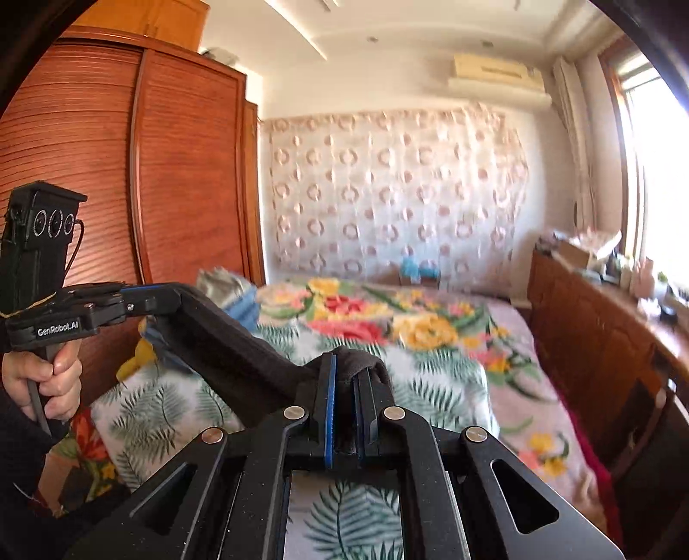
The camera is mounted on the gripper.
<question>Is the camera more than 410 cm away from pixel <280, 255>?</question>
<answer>no</answer>
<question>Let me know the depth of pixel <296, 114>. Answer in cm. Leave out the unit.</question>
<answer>196.4</answer>
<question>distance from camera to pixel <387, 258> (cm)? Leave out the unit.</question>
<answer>223.4</answer>
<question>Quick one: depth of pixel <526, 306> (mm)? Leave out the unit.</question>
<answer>1791</answer>
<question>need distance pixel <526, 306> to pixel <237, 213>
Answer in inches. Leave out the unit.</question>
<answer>84.5</answer>
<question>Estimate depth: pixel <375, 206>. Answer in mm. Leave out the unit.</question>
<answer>2103</answer>
